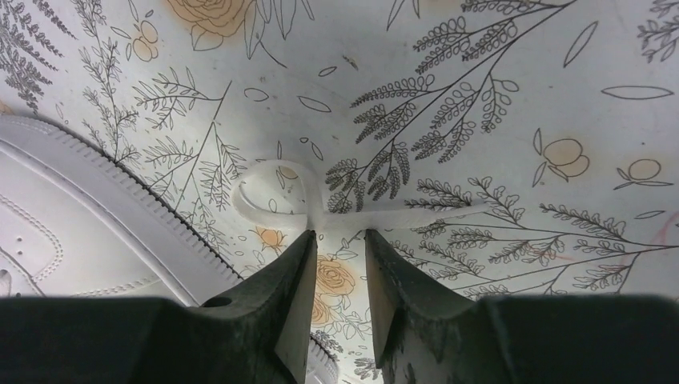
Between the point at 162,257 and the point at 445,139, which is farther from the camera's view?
the point at 162,257

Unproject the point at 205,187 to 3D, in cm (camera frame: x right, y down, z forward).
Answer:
(-7.1, -0.4, 17.9)

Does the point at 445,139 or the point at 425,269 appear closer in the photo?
the point at 445,139

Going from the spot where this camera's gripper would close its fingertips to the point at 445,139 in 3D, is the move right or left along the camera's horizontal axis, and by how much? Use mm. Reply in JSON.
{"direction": "right", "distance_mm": 34}

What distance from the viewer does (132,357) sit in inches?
1.21

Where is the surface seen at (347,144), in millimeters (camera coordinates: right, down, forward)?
(2, -19, 129)

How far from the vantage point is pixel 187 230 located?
0.204m

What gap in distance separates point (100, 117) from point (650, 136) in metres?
0.227

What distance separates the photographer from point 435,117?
4.31 inches

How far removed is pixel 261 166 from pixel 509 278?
0.369ft

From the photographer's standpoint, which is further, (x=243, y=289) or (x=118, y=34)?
(x=118, y=34)

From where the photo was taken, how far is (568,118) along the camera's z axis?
0.095m

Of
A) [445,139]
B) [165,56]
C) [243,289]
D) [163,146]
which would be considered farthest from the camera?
[163,146]

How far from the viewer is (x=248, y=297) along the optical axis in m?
0.079

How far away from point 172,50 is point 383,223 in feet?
0.358

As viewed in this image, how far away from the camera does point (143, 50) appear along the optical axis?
14.1cm

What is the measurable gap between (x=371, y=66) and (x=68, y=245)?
175 millimetres

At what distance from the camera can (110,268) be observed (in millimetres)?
180

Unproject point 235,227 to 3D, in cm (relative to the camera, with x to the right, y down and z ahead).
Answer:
(-5.9, 1.7, 18.9)

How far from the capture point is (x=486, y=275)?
13.9cm

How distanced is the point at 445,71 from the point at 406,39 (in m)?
0.015

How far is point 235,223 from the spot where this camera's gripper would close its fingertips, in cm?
6.9

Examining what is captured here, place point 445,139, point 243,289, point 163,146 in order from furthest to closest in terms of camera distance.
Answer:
point 163,146 > point 445,139 > point 243,289

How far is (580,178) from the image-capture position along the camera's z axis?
4.04 inches

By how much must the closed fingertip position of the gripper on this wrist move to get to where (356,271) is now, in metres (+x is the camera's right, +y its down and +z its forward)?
(0.008, 0.019, 0.021)

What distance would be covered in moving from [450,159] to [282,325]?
0.076 meters

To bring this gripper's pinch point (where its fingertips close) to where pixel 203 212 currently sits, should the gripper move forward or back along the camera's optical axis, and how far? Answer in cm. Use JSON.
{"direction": "forward", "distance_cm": 4.3}
